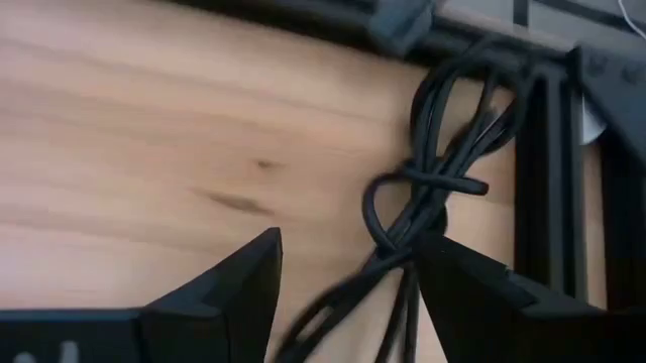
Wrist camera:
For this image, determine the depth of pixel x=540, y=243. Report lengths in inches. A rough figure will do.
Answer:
Roughly 6 in.
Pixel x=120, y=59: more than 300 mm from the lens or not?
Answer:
no
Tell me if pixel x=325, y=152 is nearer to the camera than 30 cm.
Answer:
yes
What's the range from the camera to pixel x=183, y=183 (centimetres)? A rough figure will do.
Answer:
Roughly 14 cm.
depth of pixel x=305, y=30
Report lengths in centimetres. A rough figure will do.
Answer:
Its depth is about 16 cm.
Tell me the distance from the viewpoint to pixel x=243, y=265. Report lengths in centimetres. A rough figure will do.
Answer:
Roughly 8 cm.
